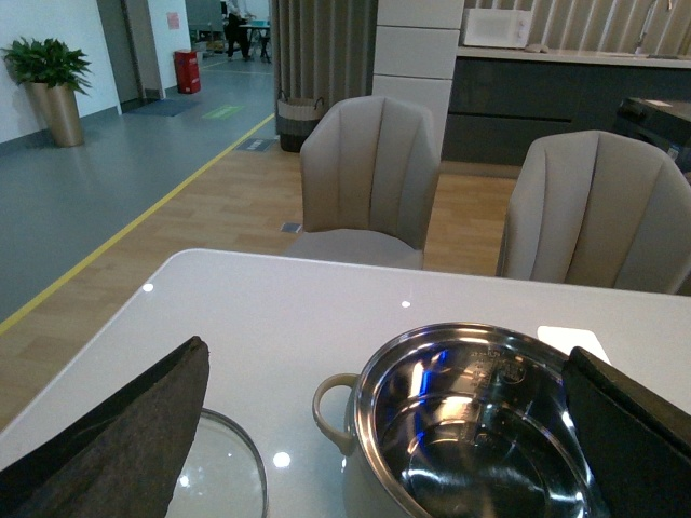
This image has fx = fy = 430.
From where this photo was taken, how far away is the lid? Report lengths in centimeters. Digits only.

44.6

